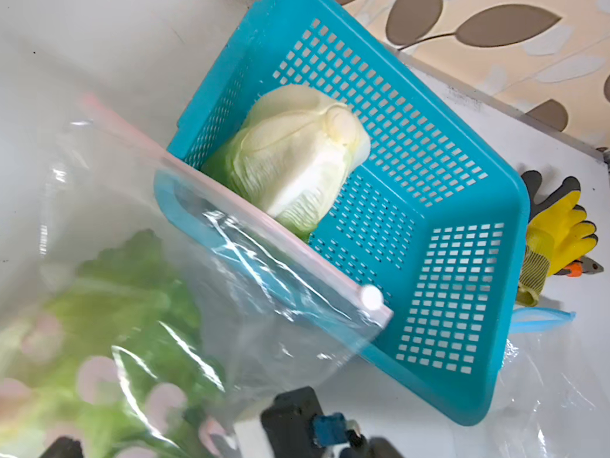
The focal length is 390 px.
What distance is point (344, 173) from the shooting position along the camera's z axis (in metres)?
0.27

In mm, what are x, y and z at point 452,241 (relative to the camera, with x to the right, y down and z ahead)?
(167, 15, 514)

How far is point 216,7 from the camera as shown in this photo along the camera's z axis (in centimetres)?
44.3

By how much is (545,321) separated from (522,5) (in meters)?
0.39

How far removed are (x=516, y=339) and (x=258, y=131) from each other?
0.49 meters

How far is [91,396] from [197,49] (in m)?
0.35

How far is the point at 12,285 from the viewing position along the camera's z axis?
27.6 cm

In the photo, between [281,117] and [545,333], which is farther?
[545,333]

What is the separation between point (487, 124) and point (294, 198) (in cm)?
50.2

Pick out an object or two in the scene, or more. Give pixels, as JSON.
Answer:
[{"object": "white slider", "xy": [373, 299]}]

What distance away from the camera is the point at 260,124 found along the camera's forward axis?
0.27 m

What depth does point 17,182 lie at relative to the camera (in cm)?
29.3

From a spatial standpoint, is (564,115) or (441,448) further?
(564,115)

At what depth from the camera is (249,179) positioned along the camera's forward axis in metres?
0.29

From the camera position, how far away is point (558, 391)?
0.62 meters

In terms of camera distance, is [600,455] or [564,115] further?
[564,115]

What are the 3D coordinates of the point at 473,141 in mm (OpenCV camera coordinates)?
(170, -87, 464)

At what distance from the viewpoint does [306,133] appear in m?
0.25
